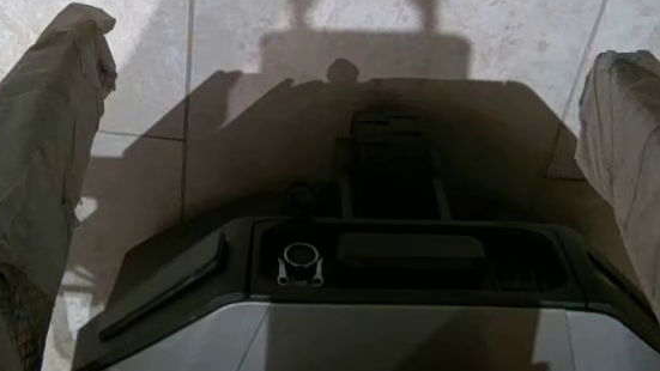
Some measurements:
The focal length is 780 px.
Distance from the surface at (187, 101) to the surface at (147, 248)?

Around 6.6 inches

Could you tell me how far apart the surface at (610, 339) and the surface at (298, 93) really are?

Around 13.9 inches

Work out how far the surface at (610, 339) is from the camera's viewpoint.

Around 21.3 inches

